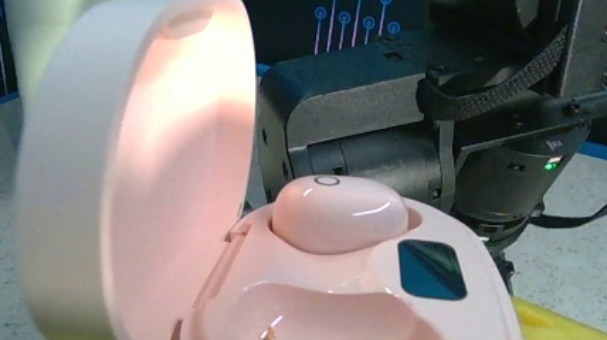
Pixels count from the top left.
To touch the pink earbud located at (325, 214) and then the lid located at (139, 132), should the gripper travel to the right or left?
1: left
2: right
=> 1
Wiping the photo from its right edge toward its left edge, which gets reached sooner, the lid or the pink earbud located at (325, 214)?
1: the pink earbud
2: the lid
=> 1
